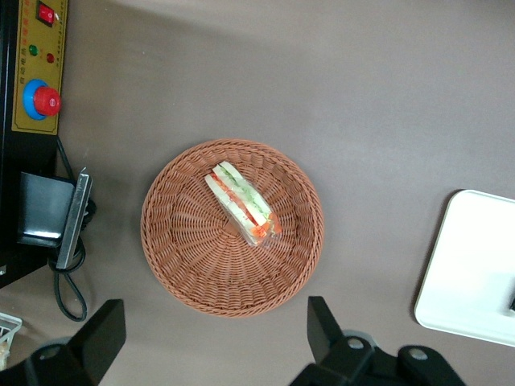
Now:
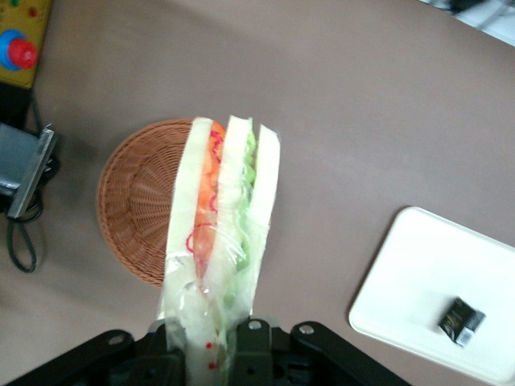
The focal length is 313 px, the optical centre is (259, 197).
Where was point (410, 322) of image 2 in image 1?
[480, 310]
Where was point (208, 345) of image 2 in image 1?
moved
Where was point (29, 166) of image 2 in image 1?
[70, 214]
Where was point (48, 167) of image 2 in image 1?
[86, 212]
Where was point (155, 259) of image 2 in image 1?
[208, 287]
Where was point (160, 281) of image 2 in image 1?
[218, 309]
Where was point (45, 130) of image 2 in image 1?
[80, 175]
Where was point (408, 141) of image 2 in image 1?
[448, 123]
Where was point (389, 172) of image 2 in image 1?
[433, 158]
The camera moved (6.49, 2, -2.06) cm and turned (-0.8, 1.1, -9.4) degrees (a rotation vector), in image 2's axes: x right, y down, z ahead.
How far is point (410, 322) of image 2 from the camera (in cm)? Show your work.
Match in image 1: (480, 310)
Lens distortion: small
Corrected for the turn = (480, 310) rotated by (0.8, -1.1, 9.4) degrees = (449, 337)
Shift in x = 449 - 410 = 39 px
Pixels from centre = 449 - 259 = 190 px
Depth = (focal length × move right - pixels from centre × move ahead) / shift = (313 × 6.49 - 190 × (-2.06)) / 39 = (2031.37 - (-391.4)) / 39 = 2422.77 / 39 = 62.1 cm
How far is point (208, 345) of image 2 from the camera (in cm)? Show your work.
Match in image 1: it moved, so can't triangulate
Estimated depth ≈ 10.8 cm
